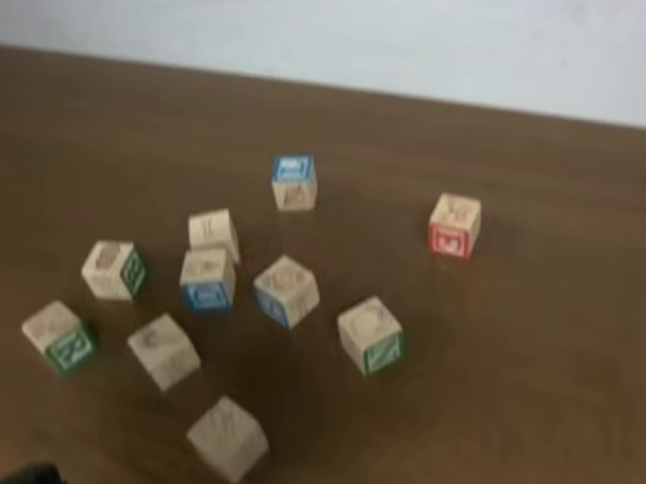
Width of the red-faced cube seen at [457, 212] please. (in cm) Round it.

4 cm

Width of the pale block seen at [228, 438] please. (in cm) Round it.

4 cm

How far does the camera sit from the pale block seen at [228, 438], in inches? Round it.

13 in

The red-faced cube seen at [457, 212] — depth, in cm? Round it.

44 cm

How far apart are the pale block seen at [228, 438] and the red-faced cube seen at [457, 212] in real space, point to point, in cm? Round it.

22 cm

